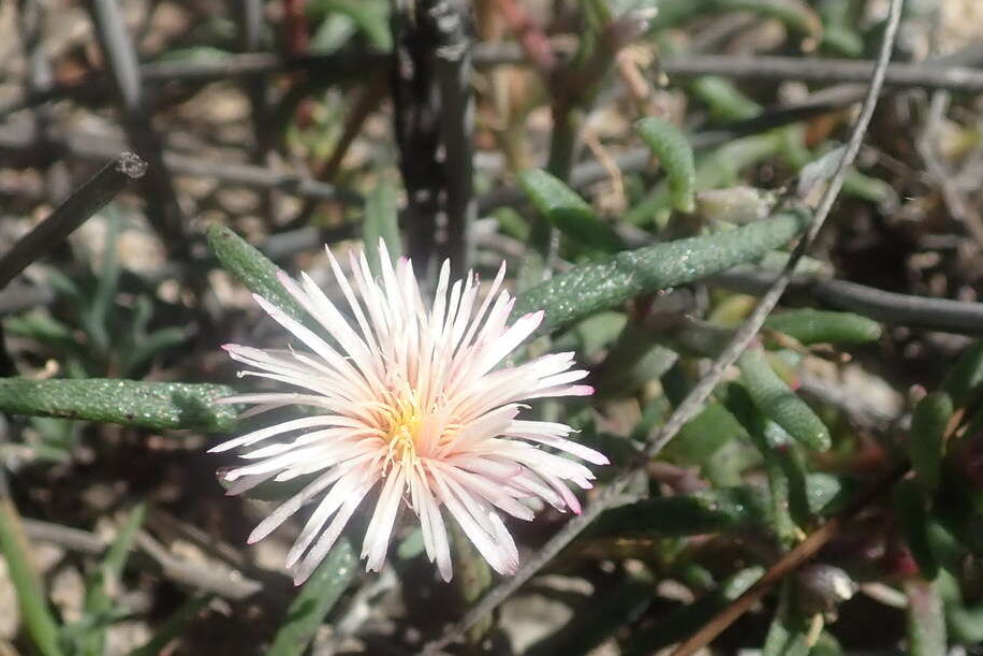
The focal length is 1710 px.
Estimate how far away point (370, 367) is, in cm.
10.2
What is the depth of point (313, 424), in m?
0.100
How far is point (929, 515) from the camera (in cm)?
12.2
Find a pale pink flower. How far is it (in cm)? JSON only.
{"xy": [409, 417], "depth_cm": 10.1}
